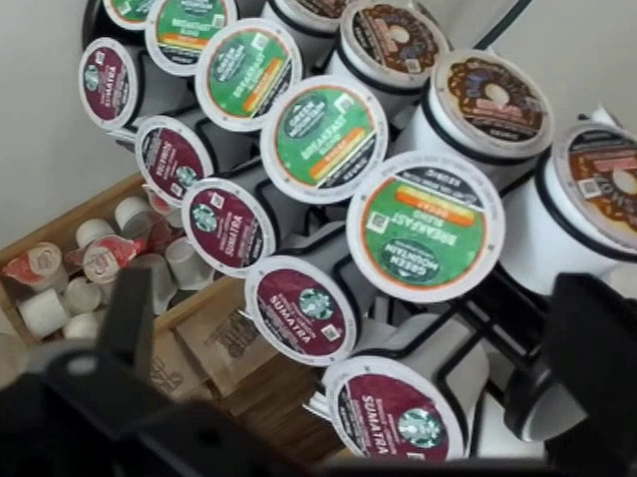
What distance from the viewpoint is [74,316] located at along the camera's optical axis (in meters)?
0.51

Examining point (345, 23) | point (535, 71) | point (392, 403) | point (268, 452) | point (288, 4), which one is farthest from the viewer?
point (535, 71)

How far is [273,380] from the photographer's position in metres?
0.46

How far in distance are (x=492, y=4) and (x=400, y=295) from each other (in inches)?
18.38

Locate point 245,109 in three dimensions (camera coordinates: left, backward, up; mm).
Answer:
(32, -320, 57)

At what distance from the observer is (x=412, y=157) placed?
0.828ft

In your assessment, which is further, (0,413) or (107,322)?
(107,322)

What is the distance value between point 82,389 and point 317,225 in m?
0.21

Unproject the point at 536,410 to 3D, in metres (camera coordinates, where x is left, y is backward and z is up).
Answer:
(-0.074, -0.269, -0.059)

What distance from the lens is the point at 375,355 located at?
0.26m

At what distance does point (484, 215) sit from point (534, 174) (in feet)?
0.08

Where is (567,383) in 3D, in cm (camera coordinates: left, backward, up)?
(-5.0, -16.1, -3.0)

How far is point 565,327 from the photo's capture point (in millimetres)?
162

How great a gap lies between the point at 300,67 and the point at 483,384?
14.6 centimetres

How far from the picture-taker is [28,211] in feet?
1.62

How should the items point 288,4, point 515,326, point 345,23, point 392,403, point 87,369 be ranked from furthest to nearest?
point 288,4, point 345,23, point 515,326, point 392,403, point 87,369

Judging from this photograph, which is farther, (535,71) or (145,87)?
(535,71)

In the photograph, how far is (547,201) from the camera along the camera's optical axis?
0.806ft

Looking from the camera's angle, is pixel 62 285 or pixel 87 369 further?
pixel 62 285

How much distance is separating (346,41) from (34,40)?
0.22 m

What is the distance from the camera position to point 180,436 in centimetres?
9.0

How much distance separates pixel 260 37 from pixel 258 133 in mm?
42

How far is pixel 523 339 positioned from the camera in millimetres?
275
